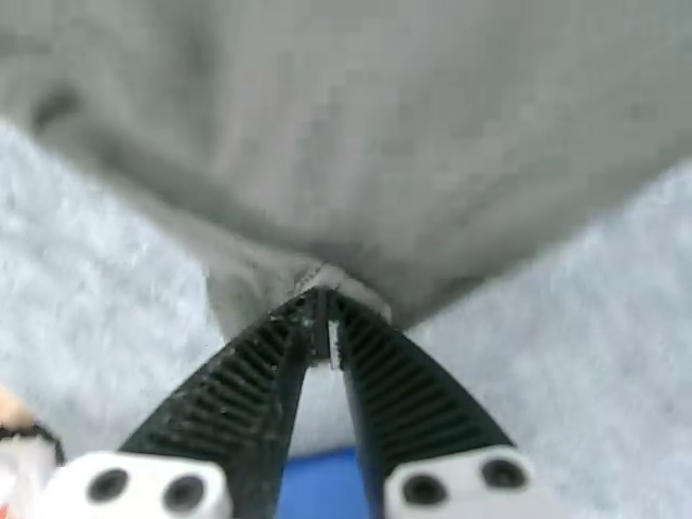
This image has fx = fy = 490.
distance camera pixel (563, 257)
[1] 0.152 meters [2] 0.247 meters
[1]
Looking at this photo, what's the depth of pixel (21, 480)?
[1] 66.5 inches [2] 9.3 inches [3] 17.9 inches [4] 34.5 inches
[2]
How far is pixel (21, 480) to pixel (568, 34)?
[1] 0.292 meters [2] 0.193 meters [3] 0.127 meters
[1]
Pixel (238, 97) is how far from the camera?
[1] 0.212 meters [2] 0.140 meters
[2]
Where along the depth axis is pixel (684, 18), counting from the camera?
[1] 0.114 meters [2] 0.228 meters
[1]
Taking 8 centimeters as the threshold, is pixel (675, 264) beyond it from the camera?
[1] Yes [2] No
[1]
